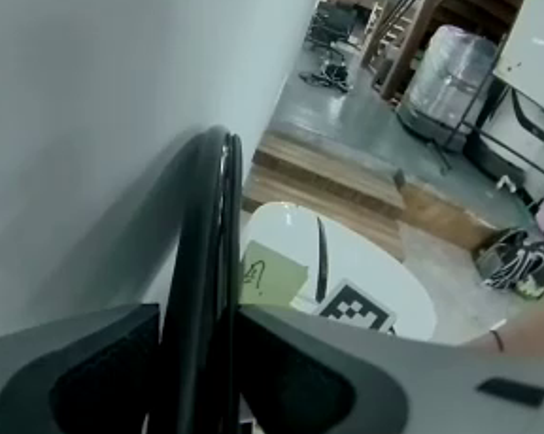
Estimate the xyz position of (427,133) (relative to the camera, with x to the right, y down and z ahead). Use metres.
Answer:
(1.568, -0.767, 2.714)

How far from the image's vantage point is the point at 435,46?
257.9 cm

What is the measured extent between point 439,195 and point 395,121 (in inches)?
50.32

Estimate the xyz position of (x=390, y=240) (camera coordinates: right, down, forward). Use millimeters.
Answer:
(710, 151, 1764)

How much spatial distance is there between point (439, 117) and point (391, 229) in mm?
1547

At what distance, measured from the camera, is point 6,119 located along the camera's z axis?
0.047m

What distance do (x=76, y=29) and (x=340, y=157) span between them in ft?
6.926

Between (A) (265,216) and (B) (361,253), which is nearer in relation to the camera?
(A) (265,216)

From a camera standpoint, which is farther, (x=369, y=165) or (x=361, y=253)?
(x=369, y=165)

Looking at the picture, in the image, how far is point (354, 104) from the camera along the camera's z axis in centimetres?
295.1

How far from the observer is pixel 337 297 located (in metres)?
0.288

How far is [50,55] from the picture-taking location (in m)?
0.052

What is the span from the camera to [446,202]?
2010 mm

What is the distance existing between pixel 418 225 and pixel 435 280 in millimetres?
469

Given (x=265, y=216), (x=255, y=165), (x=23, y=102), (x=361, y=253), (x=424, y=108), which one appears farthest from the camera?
(x=424, y=108)

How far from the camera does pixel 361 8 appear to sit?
192.32 inches

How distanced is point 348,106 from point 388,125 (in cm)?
43.7

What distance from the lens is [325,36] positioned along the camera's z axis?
16.578ft

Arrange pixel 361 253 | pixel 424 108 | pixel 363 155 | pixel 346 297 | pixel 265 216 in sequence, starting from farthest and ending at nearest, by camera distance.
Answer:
1. pixel 424 108
2. pixel 363 155
3. pixel 361 253
4. pixel 265 216
5. pixel 346 297

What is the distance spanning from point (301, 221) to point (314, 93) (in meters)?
2.305

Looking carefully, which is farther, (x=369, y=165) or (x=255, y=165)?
(x=369, y=165)

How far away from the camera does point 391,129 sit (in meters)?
2.743

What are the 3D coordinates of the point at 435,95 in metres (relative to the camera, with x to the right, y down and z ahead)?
(1.652, -1.109, 2.589)
